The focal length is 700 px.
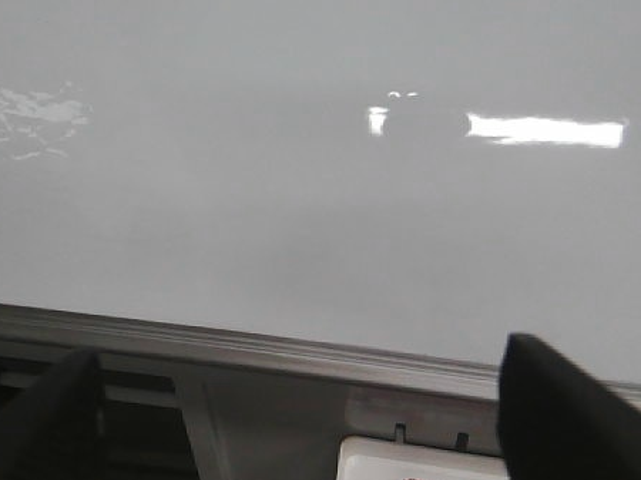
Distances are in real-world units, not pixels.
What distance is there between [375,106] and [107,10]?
14.6cm

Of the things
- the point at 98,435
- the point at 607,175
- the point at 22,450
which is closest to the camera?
the point at 22,450

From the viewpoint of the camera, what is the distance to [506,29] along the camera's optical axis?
0.32m

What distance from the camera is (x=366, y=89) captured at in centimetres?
33.7

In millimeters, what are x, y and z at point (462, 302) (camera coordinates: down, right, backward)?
(31, 70, -351)

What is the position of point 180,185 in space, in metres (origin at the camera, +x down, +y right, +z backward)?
(-0.028, -0.073, -0.362)

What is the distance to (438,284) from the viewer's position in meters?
0.35

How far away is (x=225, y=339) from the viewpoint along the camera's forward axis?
0.37m

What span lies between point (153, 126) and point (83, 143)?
4.1 cm

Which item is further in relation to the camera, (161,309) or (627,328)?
(161,309)

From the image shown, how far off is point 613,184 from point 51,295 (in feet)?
0.97

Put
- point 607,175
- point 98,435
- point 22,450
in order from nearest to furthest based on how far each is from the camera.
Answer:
point 22,450, point 98,435, point 607,175

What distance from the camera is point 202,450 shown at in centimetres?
51.8

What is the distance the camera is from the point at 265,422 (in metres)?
0.49

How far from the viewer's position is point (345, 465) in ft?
1.56

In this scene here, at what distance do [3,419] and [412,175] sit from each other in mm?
272

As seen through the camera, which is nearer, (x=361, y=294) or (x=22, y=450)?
(x=22, y=450)

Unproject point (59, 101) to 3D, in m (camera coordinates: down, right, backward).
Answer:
(-0.073, -0.138, -0.364)

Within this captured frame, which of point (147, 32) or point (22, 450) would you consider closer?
point (22, 450)

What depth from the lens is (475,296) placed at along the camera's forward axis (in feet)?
1.15

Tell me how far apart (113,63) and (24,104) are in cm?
5.6

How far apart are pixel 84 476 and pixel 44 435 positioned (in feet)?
0.06

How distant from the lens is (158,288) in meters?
0.38
